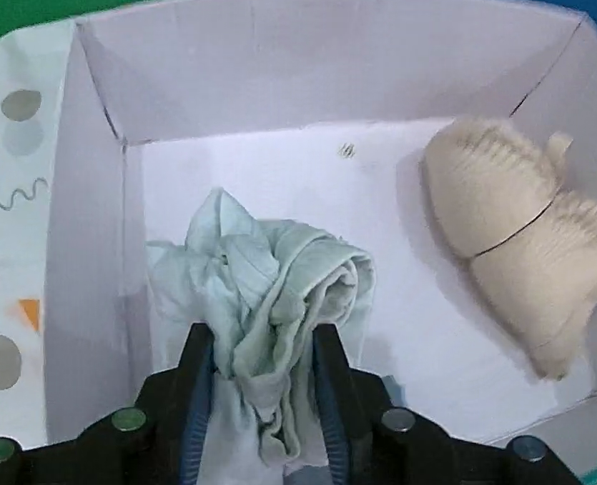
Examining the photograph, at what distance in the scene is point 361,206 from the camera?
26.7cm

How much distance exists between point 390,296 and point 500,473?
0.18m

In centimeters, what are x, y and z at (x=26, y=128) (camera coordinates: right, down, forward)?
(-18.7, -7.7, 25.3)

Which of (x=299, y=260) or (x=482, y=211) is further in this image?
(x=482, y=211)

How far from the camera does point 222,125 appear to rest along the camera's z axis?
10.44 inches

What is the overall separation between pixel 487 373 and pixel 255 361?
183 mm

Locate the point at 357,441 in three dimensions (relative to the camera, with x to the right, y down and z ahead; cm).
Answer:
(1.1, 3.7, 7.5)

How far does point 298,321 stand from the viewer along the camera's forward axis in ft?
0.38

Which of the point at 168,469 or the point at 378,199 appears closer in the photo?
the point at 168,469

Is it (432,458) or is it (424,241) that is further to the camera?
(424,241)

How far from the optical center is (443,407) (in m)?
0.23

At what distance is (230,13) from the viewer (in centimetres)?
18.6

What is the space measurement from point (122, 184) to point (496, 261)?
0.22m

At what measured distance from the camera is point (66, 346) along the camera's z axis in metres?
0.13

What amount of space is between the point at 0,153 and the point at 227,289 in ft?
0.77

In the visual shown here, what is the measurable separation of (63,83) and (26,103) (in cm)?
15.3

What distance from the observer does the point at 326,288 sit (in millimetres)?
121

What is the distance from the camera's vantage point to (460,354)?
0.24 m

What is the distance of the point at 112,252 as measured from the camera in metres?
0.21

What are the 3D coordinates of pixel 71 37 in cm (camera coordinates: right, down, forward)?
(-9.7, -8.8, 15.6)

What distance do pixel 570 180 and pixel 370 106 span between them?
5.82 inches

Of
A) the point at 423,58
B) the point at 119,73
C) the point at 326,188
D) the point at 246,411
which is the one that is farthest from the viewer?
the point at 326,188

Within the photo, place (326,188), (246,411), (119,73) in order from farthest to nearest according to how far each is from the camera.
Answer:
(326,188) > (119,73) > (246,411)
